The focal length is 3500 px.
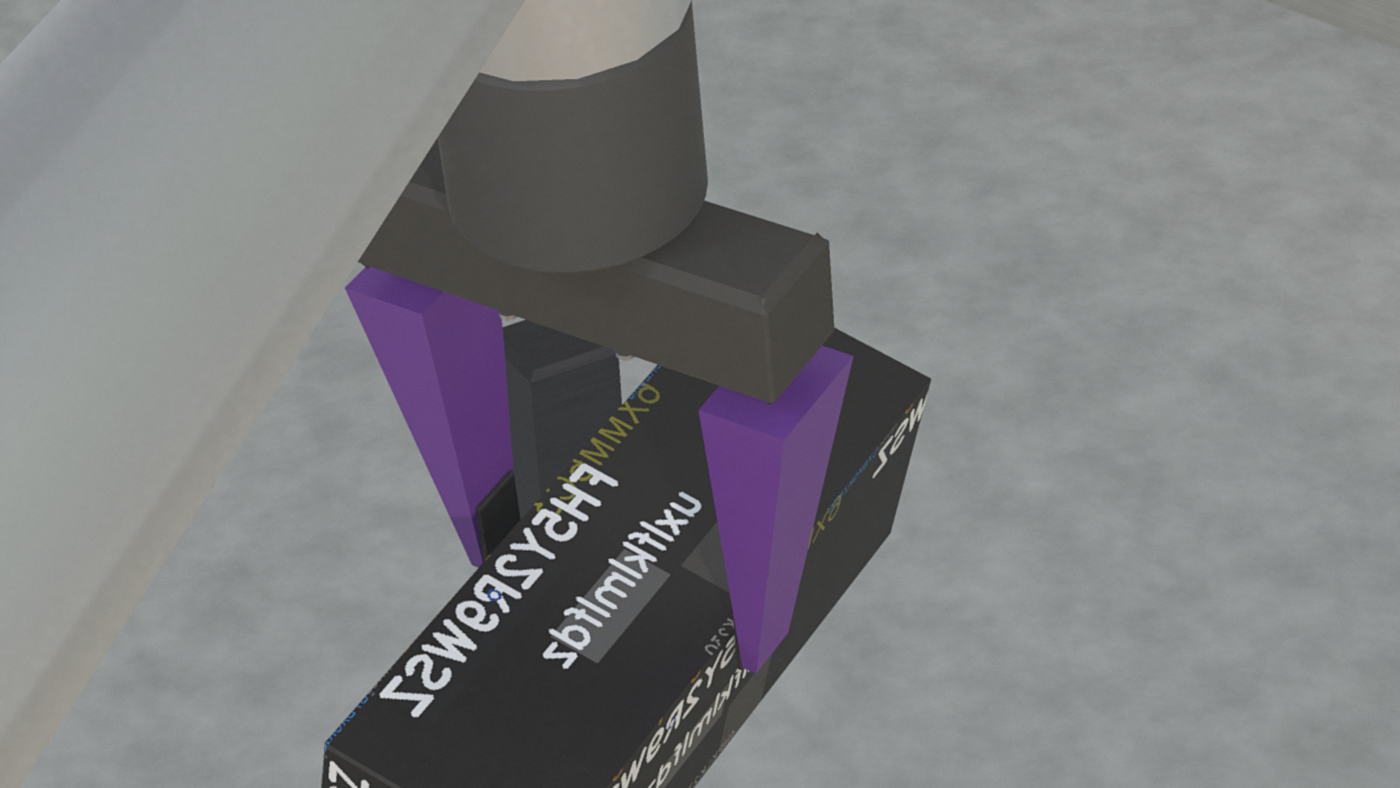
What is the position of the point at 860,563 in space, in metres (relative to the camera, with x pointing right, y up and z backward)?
(0.046, -0.048, -0.995)

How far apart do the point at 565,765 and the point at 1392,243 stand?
2471 millimetres

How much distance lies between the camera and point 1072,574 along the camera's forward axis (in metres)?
2.82

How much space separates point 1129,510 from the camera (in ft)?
9.48

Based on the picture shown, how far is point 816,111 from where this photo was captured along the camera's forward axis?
3.49 meters

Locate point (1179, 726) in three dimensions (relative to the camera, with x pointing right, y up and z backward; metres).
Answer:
(0.363, -0.252, -2.651)

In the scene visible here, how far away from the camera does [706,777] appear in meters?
2.63

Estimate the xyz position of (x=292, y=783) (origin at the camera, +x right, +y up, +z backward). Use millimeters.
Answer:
(-307, -294, -2642)

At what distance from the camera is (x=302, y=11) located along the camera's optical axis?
1.814ft

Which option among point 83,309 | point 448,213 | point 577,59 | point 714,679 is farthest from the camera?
point 714,679

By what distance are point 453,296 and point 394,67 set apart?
0.31 metres

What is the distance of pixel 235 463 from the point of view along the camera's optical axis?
300.9 centimetres

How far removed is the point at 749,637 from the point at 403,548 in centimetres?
201.7

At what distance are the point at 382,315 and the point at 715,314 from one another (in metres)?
0.11

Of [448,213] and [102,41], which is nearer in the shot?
[102,41]

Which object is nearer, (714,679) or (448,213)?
(448,213)

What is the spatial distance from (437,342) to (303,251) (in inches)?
13.99

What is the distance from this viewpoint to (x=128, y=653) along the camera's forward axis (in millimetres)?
2788

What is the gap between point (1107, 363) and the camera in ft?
10.10

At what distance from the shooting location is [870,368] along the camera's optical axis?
962 millimetres

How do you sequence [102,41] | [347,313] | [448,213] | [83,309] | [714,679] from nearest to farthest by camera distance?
[83,309]
[102,41]
[448,213]
[714,679]
[347,313]

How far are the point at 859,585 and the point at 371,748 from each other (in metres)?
1.98
